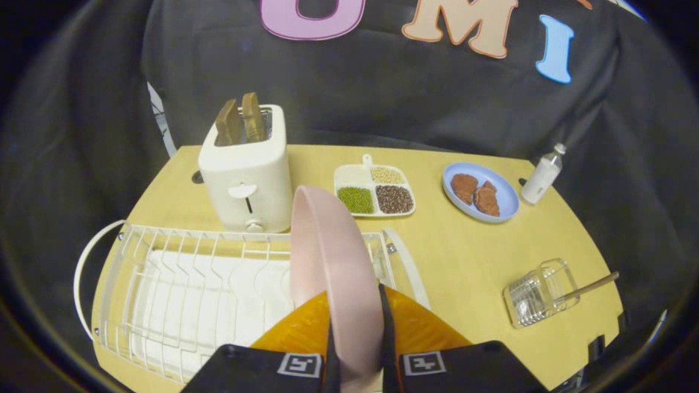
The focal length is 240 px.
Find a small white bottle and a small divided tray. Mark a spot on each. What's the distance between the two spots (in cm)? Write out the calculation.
Small white bottle: at (540, 180), depth ≈ 52.2 cm
Small divided tray: at (361, 179), depth ≈ 55.0 cm
Offset across the image ≈ 47.5 cm
Depth offset = 55.0 − 52.2 = 2.8 cm
Total distance = √(offset across the image² + depth offset²) = √(47.5² + 2.8²) = 47.6 cm
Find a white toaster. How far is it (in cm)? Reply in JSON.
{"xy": [245, 169], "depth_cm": 29.3}
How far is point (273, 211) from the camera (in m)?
0.362
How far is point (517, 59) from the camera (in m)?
0.576
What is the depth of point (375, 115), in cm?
73.7
